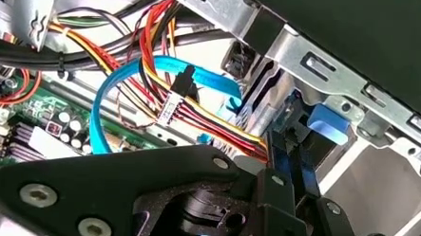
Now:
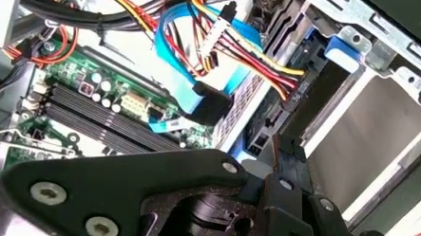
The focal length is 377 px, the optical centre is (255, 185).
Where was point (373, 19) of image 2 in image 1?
[365, 90]
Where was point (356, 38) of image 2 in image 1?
[346, 106]
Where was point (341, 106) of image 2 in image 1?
[329, 177]
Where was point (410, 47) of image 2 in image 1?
[410, 121]
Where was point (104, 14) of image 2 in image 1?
[65, 53]
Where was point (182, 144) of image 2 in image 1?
hidden
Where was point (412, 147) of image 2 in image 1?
[413, 225]
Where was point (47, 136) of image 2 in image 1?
hidden
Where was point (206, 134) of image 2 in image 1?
hidden
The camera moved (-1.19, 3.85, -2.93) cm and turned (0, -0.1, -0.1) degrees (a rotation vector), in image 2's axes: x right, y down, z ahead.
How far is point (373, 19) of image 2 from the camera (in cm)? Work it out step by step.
Same point in image 1: (365, 90)
Lens distortion: small
With the camera's turn undone = (365, 90) rotated by (0, 0.1, 0.1) degrees = (366, 90)
Parallax in y = 90 - 19 = 71 px
Pixels from centre = 90 - 185 = -95 px
Depth = (focal length × move down - pixels from centre × move ahead) / parallax = (377 × 3.85 - (-95) × (-2.93)) / 71 = (1451.45 - 278.35) / 71 = 1173.1 / 71 = 16.5 cm
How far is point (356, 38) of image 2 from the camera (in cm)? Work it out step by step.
Same point in image 1: (346, 106)
Lens distortion: small
With the camera's turn undone = (346, 106) rotated by (0, 0.1, 0.1) degrees = (347, 106)
Parallax in y = 106 - 38 = 68 px
Pixels from centre = 106 - 185 = -79 px
Depth = (focal length × move down - pixels from centre × move ahead) / parallax = (377 × 3.85 - (-79) × (-2.93)) / 68 = (1451.45 - 231.47) / 68 = 1219.98 / 68 = 17.9 cm
